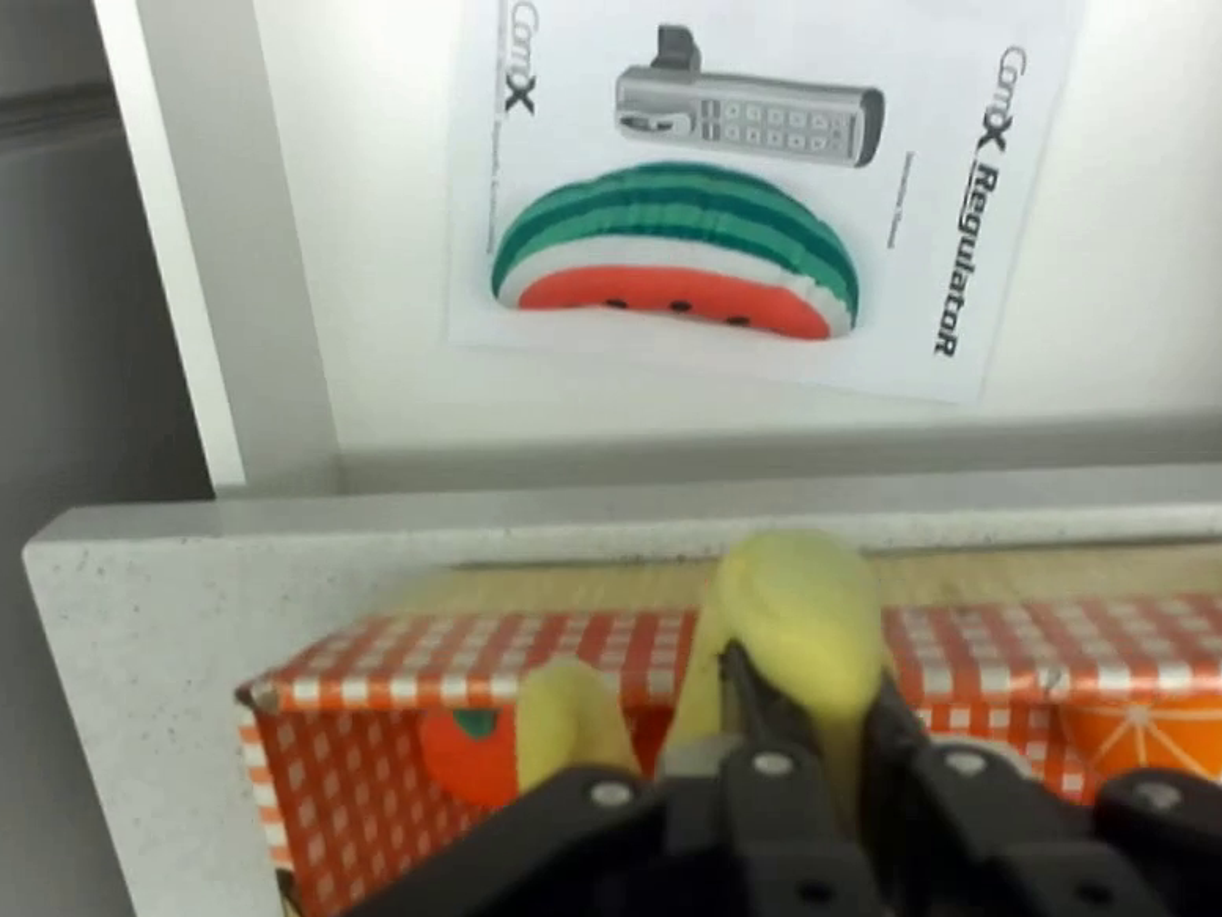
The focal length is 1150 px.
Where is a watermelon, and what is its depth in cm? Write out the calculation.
Pixel: (673, 238)
Edges: (510, 226), (851, 261)
Apparent span = √((851 - 510)² + (261 - 226)²) = 343 px
Physical span ≈ 12.3 cm
Depth = focal length · physical span / apparent span = 1150 · 12.3 / 343 = 41.2 cm
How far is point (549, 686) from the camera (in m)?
0.20
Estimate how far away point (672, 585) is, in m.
0.30
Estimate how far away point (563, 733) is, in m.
0.19
